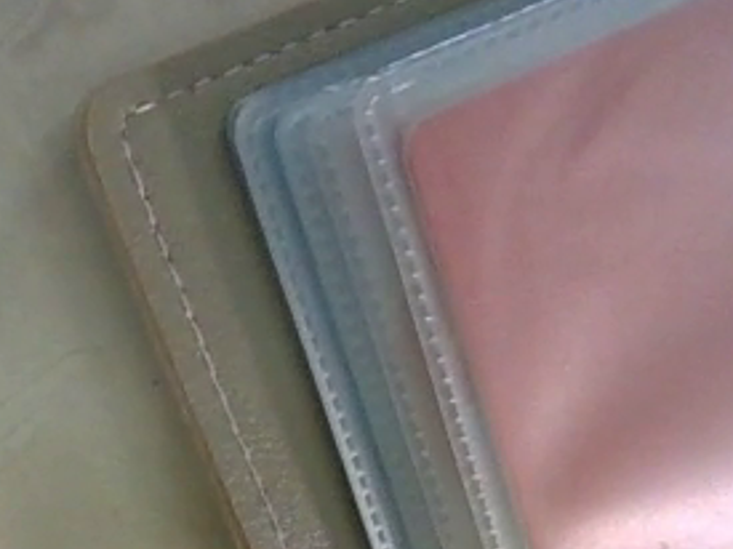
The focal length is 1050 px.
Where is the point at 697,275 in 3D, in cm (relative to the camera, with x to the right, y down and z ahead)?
(3.3, 0.0, 11.1)

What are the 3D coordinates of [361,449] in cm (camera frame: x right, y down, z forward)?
(-0.1, 1.7, 10.5)

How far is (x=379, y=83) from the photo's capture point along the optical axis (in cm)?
9.3

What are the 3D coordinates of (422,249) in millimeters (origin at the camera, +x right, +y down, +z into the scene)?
(5, -2, 98)

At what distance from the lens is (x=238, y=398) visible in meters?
0.103

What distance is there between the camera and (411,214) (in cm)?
9.6

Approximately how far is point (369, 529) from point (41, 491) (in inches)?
1.33

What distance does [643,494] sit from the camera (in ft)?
0.369

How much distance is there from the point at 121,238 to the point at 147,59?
16 mm

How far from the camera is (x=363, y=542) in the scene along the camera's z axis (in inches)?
4.40

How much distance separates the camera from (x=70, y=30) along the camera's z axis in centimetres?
9.1

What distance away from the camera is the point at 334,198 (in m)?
0.096

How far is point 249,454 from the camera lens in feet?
0.344

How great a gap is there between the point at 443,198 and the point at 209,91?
0.93 inches

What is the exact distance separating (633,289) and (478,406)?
0.019 metres

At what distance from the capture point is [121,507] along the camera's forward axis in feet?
0.330
